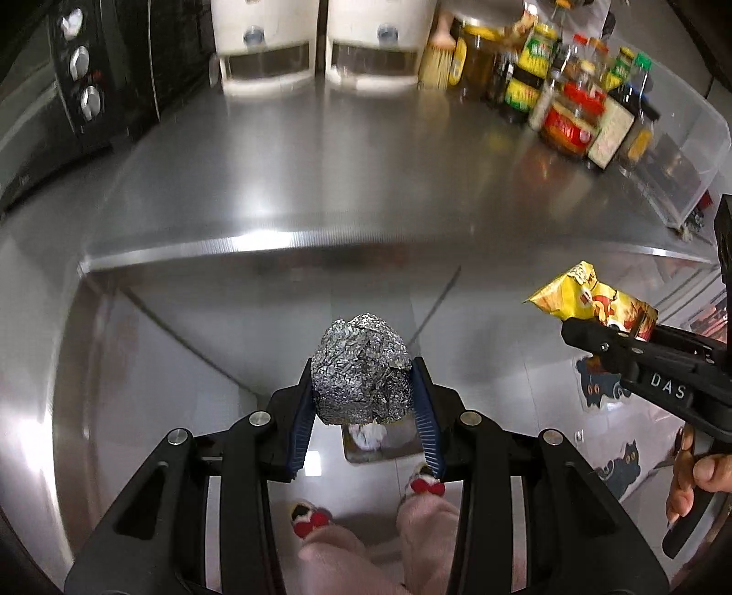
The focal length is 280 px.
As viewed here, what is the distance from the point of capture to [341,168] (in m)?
0.21

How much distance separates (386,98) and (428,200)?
0.22m

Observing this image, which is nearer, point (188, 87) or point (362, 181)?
point (362, 181)

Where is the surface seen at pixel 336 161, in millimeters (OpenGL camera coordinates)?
(-25, 112, -218)

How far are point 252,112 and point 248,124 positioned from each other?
0.04m

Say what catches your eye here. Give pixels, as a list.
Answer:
- floor bin (379, 446)

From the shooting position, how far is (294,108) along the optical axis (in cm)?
27.4

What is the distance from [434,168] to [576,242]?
15.1 centimetres

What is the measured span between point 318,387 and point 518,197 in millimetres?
237

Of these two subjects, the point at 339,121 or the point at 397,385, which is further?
the point at 339,121

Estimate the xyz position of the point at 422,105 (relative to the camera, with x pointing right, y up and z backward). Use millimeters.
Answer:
(75, 253, -311)

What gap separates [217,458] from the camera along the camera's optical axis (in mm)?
63

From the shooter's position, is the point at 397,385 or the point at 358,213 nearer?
the point at 397,385

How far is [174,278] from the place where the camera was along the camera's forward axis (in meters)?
0.16

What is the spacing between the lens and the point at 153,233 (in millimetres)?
164

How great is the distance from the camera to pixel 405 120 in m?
0.28

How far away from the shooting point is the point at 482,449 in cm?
6.3

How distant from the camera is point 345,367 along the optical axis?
10.6cm
